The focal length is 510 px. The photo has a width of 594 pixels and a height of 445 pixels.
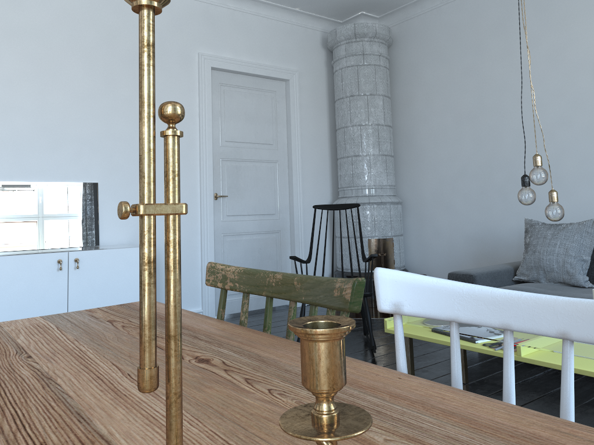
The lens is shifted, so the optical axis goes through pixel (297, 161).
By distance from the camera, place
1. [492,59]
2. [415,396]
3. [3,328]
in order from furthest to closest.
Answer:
[492,59] > [3,328] > [415,396]

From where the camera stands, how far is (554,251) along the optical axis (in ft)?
11.5

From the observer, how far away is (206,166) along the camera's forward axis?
15.4 feet

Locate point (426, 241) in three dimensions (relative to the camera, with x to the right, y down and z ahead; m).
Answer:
(1.32, 0.82, 5.23)

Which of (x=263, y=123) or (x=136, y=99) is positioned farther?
(x=263, y=123)

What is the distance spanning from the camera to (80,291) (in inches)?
135

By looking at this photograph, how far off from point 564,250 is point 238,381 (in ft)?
11.2

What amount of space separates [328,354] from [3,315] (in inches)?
140

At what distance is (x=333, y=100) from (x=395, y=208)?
1432 mm

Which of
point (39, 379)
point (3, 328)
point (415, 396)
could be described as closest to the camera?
point (415, 396)

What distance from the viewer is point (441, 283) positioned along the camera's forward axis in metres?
0.70

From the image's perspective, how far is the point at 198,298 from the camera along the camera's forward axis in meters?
4.54

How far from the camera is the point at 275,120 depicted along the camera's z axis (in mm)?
5333

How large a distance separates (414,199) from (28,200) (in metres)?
3.59

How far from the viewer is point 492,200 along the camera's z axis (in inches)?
183

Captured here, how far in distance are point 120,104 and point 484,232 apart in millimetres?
3429

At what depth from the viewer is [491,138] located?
4685 mm

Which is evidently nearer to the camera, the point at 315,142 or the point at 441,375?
the point at 441,375

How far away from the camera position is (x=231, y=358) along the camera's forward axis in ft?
2.47

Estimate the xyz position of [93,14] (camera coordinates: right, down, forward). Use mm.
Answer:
(-1694, -1226, 4243)

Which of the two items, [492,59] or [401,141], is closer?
[492,59]

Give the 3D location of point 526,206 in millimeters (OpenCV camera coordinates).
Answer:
(1973, 387, 4394)

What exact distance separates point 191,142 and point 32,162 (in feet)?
4.36
